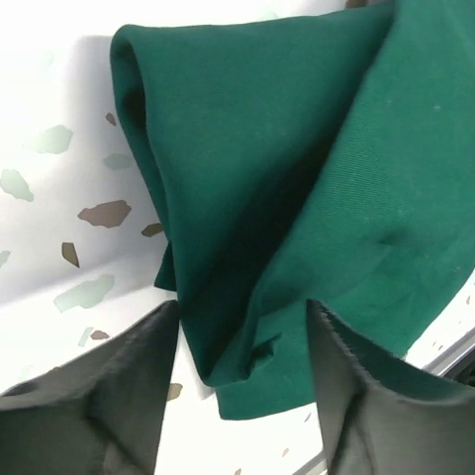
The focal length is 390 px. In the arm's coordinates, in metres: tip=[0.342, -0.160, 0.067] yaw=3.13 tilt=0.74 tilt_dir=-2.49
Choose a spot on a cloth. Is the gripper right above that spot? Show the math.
Cloth: at (357, 178)
Where the gripper would land: (243, 304)
Offset right in the picture ≈ 0.039 m
Offset up in the picture ≈ 0.047 m
Picture right, in the arm's axes = (cos(yaw), sin(yaw)) = (cos(3.13), sin(3.13)) = (-1.000, 0.012)
Picture up, in the arm's axes = (-sin(yaw), cos(yaw)) = (-0.012, -1.000)
Move = offset right × picture right + offset up × picture up = 0.039 × (-1.000, 0.012) + 0.047 × (-0.012, -1.000) = (-0.040, -0.047) m
New position = tip + move = (0.342, -0.160) + (-0.040, -0.047) = (0.302, -0.207) m
Distance to move = √((-0.040)² + (-0.047)²) = 0.062 m
Lined up (within 0.02 m)? 0.062 ≥ 0.02, so no
